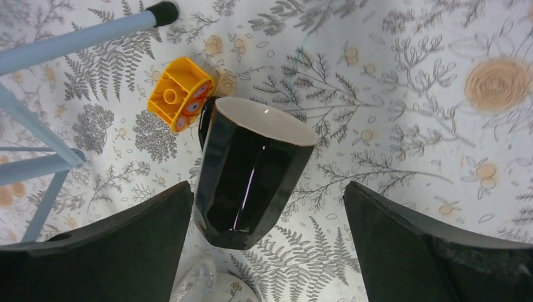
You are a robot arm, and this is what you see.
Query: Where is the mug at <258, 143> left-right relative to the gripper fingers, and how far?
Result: 0.6 centimetres to the left
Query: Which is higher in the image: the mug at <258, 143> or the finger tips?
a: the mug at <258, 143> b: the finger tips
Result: a
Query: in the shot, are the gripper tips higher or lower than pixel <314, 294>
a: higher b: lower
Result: a
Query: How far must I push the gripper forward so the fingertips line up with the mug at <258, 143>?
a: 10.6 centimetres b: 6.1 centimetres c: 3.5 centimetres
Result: c
